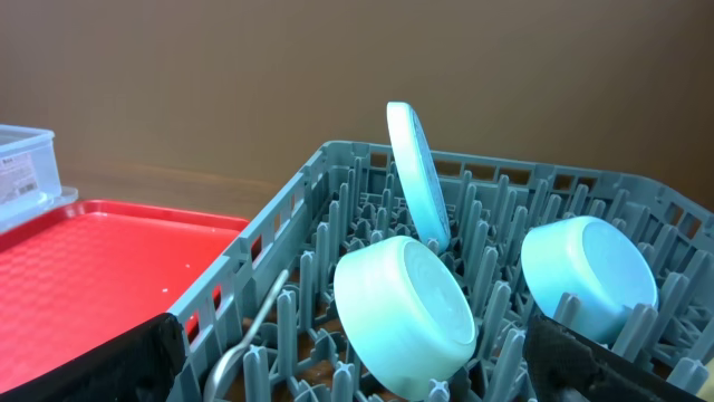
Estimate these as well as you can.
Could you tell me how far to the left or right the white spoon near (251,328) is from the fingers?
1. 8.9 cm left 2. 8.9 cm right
1
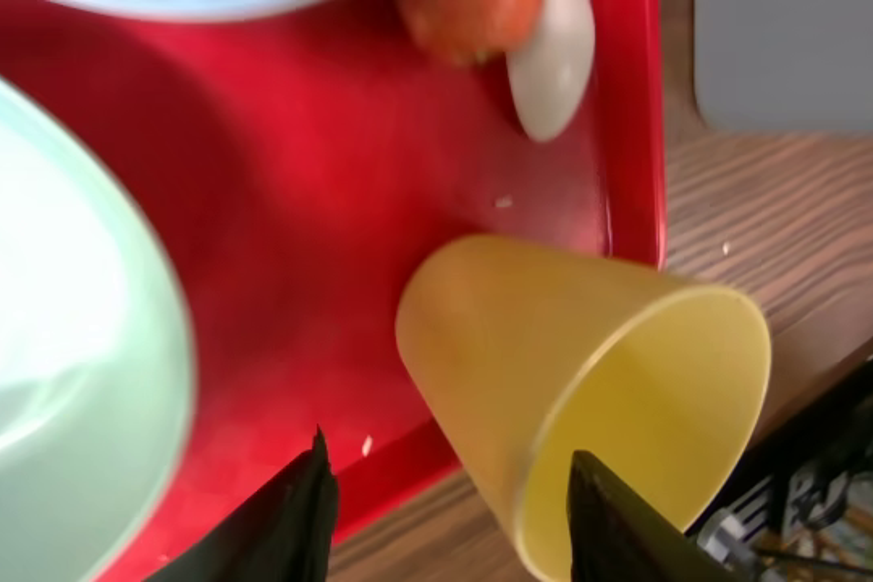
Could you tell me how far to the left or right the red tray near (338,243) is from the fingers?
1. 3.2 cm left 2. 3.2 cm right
1
